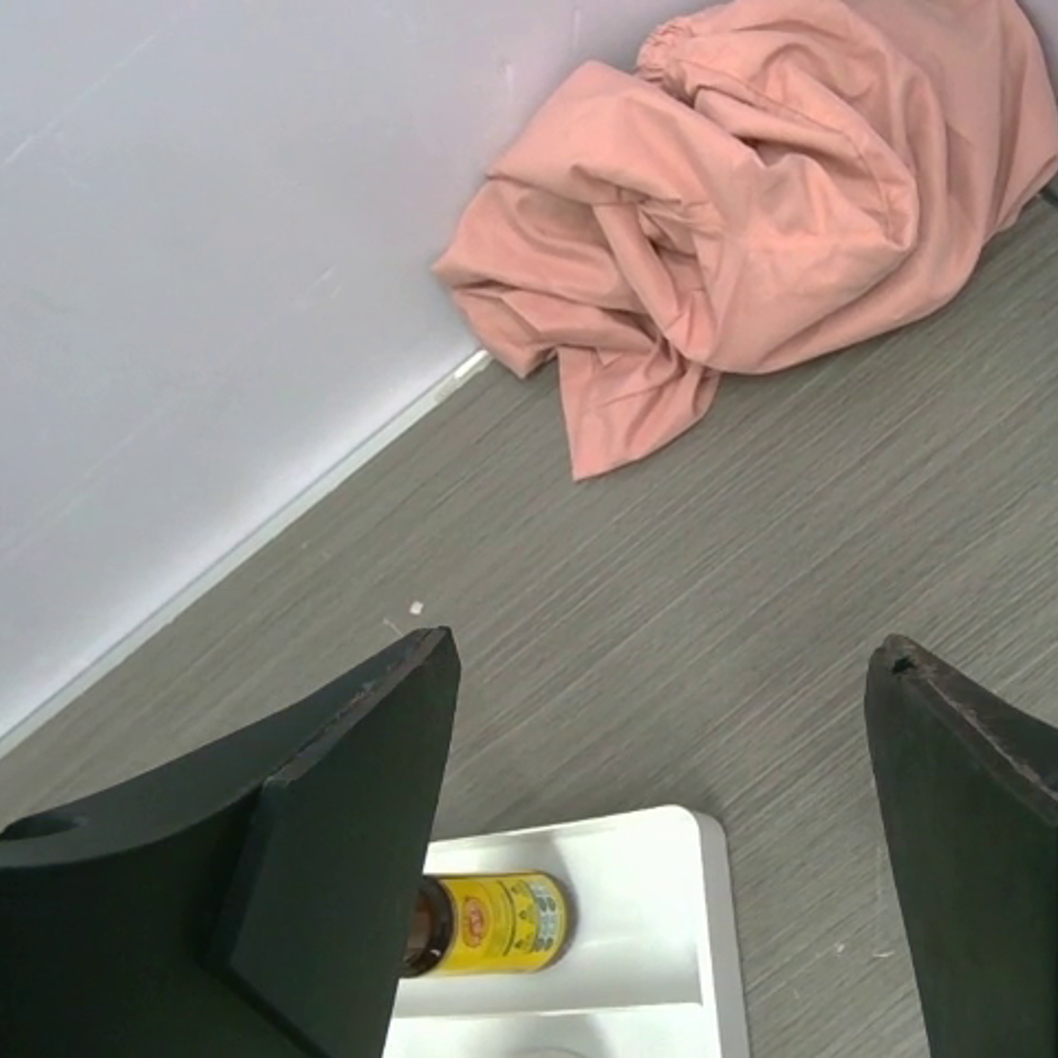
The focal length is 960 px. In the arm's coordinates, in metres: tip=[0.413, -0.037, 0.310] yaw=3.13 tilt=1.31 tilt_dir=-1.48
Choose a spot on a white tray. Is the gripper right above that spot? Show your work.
White tray: pixel (640, 990)
Going straight down, the gripper lands at: (915, 845)
Gap right in the image ≈ -0.123 m
Gap up in the image ≈ -0.057 m
Image right, in the arm's axes = (cos(yaw), sin(yaw)) = (cos(3.13), sin(3.13)) = (-1.000, 0.012)
Image up, in the arm's axes = (-sin(yaw), cos(yaw)) = (-0.012, -1.000)
Move = gap right × image right + gap up × image up = -0.123 × (-1.000, 0.012) + (-0.057) × (-0.012, -1.000) = (0.124, 0.056) m
Target = tip + move = (0.413, -0.037) + (0.124, 0.056) = (0.537, 0.019) m
Distance to move = √(0.124² + 0.056²) = 0.136 m
Lined up (within 0.02 m)? 0.136 ≥ 0.02, so no
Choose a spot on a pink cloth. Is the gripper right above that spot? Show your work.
Pink cloth: pixel (739, 208)
Going straight down, the gripper lands at: (915, 845)
Gap right in the image ≈ -0.035 m
Gap up in the image ≈ 0.265 m
Image right, in the arm's axes = (cos(yaw), sin(yaw)) = (cos(3.13), sin(3.13)) = (-1.000, 0.012)
Image up, in the arm's axes = (-sin(yaw), cos(yaw)) = (-0.012, -1.000)
Move = gap right × image right + gap up × image up = -0.035 × (-1.000, 0.012) + 0.265 × (-0.012, -1.000) = (0.032, -0.265) m
Target = tip + move = (0.413, -0.037) + (0.032, -0.265) = (0.445, -0.302) m
Distance to move = √(0.032² + (-0.265)²) = 0.267 m
Lined up (within 0.02 m)? 0.267 ≥ 0.02, so no
